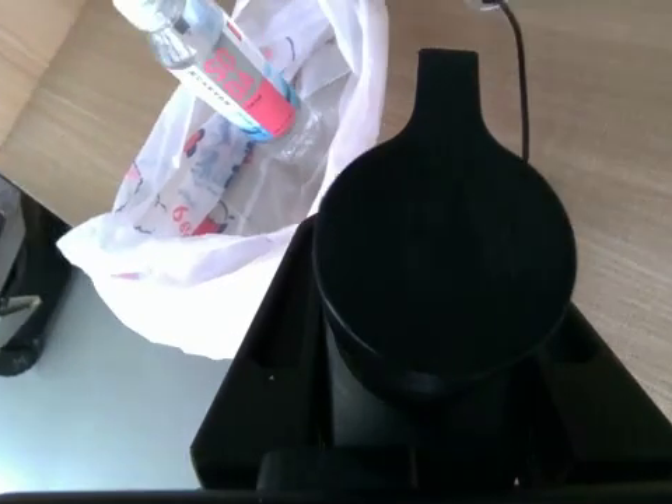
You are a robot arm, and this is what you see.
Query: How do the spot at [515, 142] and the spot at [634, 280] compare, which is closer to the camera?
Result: the spot at [634, 280]
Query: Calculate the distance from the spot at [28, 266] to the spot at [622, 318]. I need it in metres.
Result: 1.558 m
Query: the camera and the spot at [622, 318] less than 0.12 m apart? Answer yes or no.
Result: no
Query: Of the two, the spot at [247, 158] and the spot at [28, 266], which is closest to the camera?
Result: the spot at [247, 158]
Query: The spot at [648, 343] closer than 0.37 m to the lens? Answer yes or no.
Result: yes
